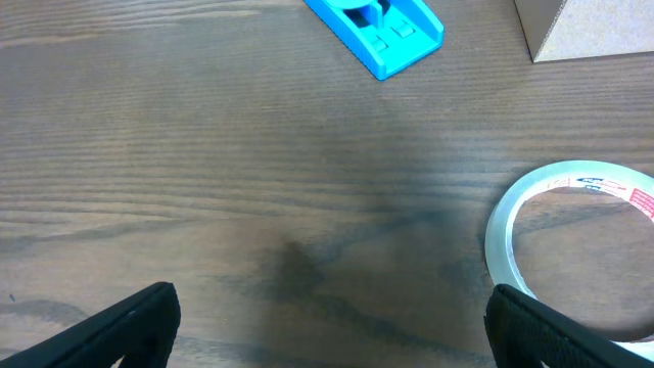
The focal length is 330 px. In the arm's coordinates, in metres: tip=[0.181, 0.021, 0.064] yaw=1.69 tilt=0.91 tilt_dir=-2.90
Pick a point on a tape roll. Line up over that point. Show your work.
Tape roll: pixel (596, 175)
Spot straight below the gripper: (351, 318)
Gap right in the image ~ 0.124 m
Gap up in the image ~ 0.064 m
Image right, in the arm's axes = (cos(yaw), sin(yaw)) = (cos(1.69), sin(1.69)) = (-0.119, 0.993)
Image up, in the arm's axes = (-sin(yaw), cos(yaw)) = (-0.993, -0.119)
Move = gap right * image right + gap up * image up = 0.124 * (-0.119, 0.993) + 0.064 * (-0.993, -0.119) = (-0.078, 0.116) m
New position = tip + move = (0.181, 0.021) + (-0.078, 0.116) = (0.103, 0.137) m
Distance to move = sqrt((-0.078)**2 + 0.116**2) = 0.140 m
Lined up before moving (within 0.02 m)? 0.140 >= 0.02, so no
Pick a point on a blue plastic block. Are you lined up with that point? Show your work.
Blue plastic block: pixel (391, 30)
Spot straight below the gripper: (351, 318)
Gap right in the image ~ 0.033 m
Gap up in the image ~ 0.182 m
Image right, in the arm's axes = (cos(yaw), sin(yaw)) = (cos(1.69), sin(1.69)) = (-0.119, 0.993)
Image up, in the arm's axes = (-sin(yaw), cos(yaw)) = (-0.993, -0.119)
Move = gap right * image right + gap up * image up = 0.033 * (-0.119, 0.993) + 0.182 * (-0.993, -0.119) = (-0.185, 0.011) m
New position = tip + move = (0.181, 0.021) + (-0.185, 0.011) = (-0.004, 0.032) m
Distance to move = sqrt((-0.185)**2 + 0.011**2) = 0.185 m
Lined up (within 0.02 m)? 0.185 >= 0.02, so no
